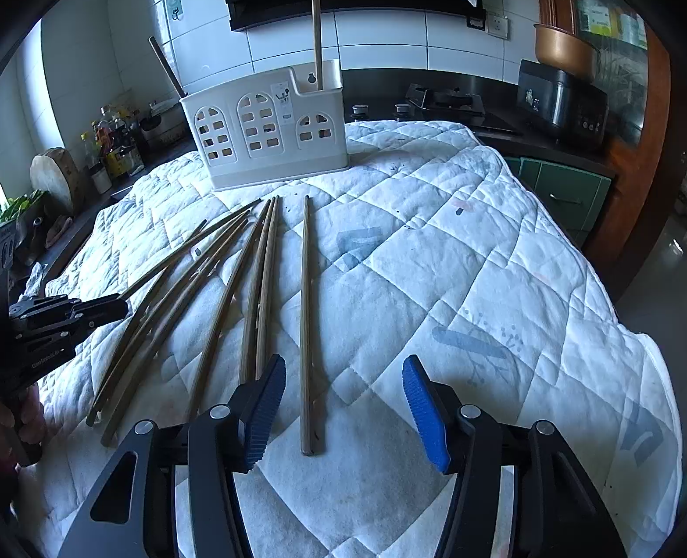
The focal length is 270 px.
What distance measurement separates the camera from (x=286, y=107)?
0.829 ft

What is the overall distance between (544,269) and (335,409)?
193mm

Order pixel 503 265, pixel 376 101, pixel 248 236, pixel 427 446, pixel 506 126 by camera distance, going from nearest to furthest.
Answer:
pixel 427 446 → pixel 503 265 → pixel 248 236 → pixel 506 126 → pixel 376 101

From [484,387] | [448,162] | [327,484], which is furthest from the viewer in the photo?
[448,162]

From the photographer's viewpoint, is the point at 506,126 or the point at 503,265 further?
the point at 506,126

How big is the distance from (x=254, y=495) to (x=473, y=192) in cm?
32.3

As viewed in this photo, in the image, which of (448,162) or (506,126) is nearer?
(448,162)

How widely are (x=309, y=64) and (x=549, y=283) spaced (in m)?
0.351

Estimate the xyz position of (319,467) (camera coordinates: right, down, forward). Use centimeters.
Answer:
(-1.2, 9.2, 10.8)

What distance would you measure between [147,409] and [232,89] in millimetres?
312

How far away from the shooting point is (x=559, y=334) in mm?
139

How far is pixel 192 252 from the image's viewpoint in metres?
0.239

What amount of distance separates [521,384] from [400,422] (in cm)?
7.5

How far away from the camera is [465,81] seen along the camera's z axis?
0.758 m

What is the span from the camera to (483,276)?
0.595ft

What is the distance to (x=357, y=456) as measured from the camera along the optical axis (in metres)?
0.111

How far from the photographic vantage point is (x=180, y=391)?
0.139 metres

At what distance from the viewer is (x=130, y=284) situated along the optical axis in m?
0.218

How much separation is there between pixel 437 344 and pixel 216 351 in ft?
0.457

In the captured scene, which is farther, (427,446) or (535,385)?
(535,385)

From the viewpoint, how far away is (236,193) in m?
0.312

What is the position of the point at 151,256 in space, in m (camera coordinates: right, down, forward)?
(-0.214, -0.028, 0.246)

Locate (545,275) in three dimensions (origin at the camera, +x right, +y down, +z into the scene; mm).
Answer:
(163, -5, 174)
